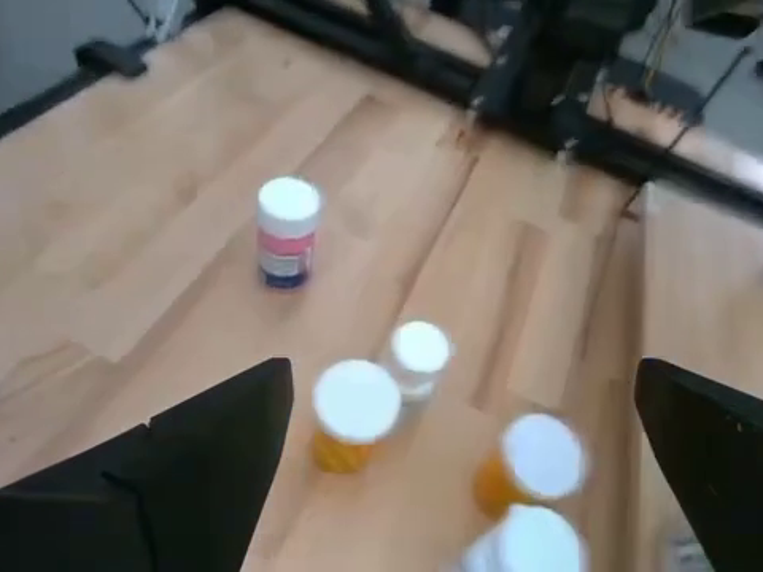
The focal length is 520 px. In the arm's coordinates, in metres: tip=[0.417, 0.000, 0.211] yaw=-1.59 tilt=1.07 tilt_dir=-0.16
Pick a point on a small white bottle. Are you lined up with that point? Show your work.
Small white bottle: pixel (420, 350)
Spot straight below the gripper: below the picture
Offset right in the picture ≈ 0.027 m
Offset up in the picture ≈ 0.106 m
Picture right, in the arm's axes = (cos(yaw), sin(yaw)) = (cos(-1.59), sin(-1.59)) = (-0.019, -1.000)
Picture up, in the arm's axes = (-sin(yaw), cos(yaw)) = (1.000, -0.019)
Move = offset right × picture right + offset up × picture up = 0.027 × (-0.019, -1.000) + 0.106 × (1.000, -0.019) = (0.105, -0.029) m
New position = tip + move = (0.417, 0.000) + (0.105, -0.029) = (0.522, -0.029) m
Length of the move = √(0.105² + (-0.029)²) = 0.109 m
Lined up (within 0.02 m)? 0.109 ≥ 0.02, so no
